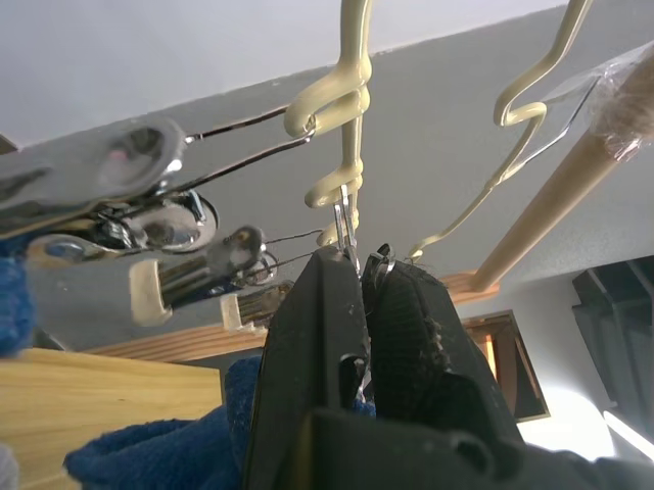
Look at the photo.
Out of the surface at (385, 476) and the surface at (425, 358), closest to the camera is the surface at (385, 476).
From the lens, the surface at (327, 279) is about three inches away.
Taking depth into account, the surface at (425, 358) and the surface at (385, 476) are one inch apart.
The depth of the surface at (281, 311) is three inches.
The camera is separated from the surface at (355, 290) by three inches.
In this image, the depth of the surface at (276, 447) is roughly two inches.
